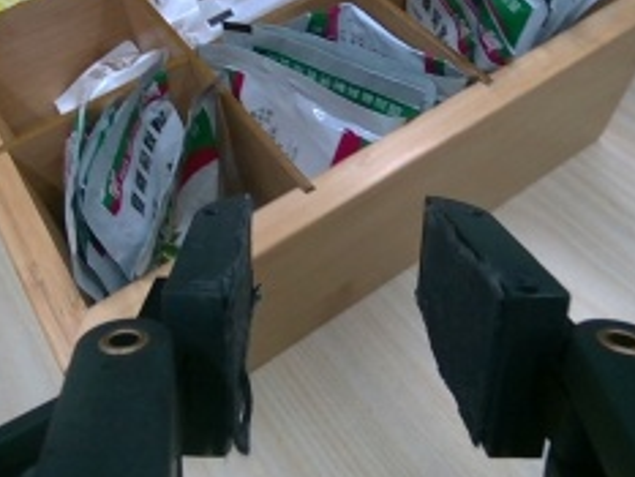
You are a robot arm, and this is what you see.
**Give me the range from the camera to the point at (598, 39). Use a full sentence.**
The camera is separated from the point at (598, 39) by 7.8 inches.

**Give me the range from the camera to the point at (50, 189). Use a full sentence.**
The camera is separated from the point at (50, 189) by 7.9 inches.

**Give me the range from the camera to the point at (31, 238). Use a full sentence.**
The camera is separated from the point at (31, 238) by 6.4 inches.

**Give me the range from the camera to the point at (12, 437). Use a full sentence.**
The camera is separated from the point at (12, 437) by 2.6 inches.

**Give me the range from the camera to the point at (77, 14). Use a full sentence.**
The camera is separated from the point at (77, 14) by 9.2 inches.

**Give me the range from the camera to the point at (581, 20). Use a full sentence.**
The camera is separated from the point at (581, 20) by 7.9 inches.

